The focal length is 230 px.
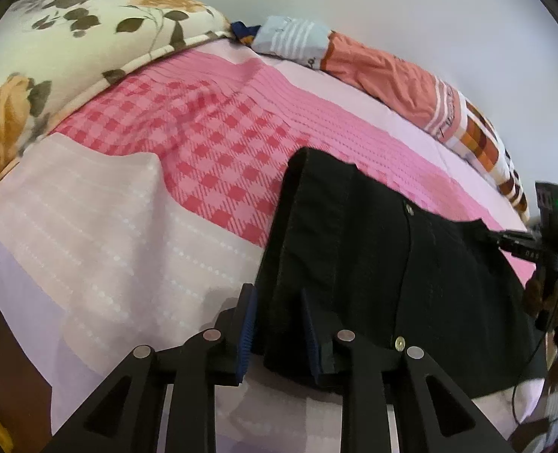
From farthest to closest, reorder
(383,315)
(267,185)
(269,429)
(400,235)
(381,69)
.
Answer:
(381,69)
(267,185)
(400,235)
(383,315)
(269,429)

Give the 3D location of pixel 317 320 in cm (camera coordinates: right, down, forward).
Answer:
(1.5, 3.6, 8.2)

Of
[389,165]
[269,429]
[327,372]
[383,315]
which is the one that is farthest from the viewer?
[389,165]

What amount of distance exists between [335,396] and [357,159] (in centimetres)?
24.1

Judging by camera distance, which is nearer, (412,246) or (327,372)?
(327,372)

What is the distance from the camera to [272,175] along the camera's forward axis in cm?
19.9

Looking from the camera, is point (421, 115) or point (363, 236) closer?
point (363, 236)

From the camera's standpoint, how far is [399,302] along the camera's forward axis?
0.436 ft

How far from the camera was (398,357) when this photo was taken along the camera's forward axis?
0.203 feet

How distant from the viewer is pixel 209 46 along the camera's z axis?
328 millimetres

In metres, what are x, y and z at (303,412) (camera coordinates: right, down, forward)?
(0.015, 0.110, 0.104)

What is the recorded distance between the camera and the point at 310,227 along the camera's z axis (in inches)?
5.13

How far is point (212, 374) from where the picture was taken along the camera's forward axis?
0.059m

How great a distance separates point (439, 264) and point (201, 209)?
20.0 centimetres

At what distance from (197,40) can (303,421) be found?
524 millimetres

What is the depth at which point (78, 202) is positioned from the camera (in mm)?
127

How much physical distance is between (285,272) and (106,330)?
0.096 m

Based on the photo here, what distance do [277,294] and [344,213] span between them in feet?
0.226

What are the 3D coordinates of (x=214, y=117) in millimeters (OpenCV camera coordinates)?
(-66, -114, 216)

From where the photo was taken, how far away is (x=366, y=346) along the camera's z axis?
0.064m

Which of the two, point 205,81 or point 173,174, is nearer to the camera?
point 173,174

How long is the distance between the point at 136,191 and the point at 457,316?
25.0 centimetres

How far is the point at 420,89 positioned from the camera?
37.9 cm
